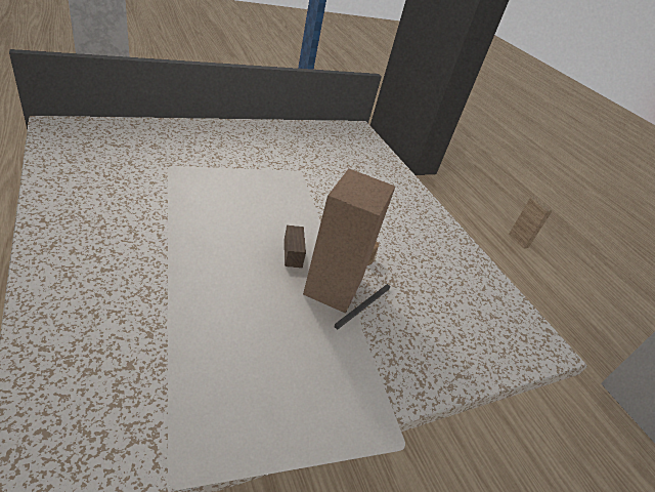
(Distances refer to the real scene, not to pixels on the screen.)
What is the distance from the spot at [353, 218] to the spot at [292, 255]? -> 7.6in.
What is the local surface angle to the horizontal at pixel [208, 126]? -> 0 deg.
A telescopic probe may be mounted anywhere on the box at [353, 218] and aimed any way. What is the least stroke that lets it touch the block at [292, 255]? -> 1.1in.
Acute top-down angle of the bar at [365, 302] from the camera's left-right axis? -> 48 deg.
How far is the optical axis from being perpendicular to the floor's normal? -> 39 deg.
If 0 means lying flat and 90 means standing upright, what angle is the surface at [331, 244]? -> 90 deg.
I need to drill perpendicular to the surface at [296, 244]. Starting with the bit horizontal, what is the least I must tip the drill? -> 90 deg.
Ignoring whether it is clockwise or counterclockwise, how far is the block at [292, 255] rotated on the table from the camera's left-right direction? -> 84 deg.
